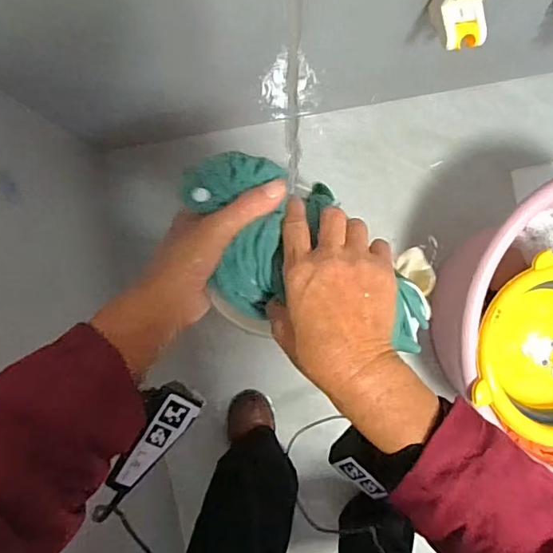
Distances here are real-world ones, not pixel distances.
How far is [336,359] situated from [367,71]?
0.845 meters

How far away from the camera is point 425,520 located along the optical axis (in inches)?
10.77

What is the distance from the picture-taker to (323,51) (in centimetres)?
98.3

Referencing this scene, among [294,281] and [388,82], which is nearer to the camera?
[294,281]

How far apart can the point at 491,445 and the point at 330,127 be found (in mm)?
890

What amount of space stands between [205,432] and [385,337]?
83.3cm

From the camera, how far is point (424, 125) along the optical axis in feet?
3.323

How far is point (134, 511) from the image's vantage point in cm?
102.2

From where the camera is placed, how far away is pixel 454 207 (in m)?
1.054

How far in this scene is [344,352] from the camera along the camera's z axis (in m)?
0.300

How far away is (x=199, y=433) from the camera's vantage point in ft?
3.512

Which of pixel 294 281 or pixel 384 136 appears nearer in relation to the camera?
pixel 294 281

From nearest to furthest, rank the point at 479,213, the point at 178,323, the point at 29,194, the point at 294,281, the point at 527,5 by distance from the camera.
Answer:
the point at 294,281 < the point at 178,323 < the point at 29,194 < the point at 527,5 < the point at 479,213

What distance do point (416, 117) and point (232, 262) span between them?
2.598 ft

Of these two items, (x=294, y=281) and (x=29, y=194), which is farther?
(x=29, y=194)

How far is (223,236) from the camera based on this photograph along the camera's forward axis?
35.2 cm

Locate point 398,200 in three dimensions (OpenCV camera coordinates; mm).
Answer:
(280, -173, 1100)

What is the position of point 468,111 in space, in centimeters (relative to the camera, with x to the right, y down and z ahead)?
(40.2, -34.5, 98.7)

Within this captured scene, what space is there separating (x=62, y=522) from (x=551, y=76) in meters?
1.213

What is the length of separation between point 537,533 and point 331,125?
93.0 cm

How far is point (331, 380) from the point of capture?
30.1cm

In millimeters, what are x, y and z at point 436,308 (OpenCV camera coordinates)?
(363, 70, 1091)

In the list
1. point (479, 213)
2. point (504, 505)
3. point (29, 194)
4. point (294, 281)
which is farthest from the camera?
point (479, 213)
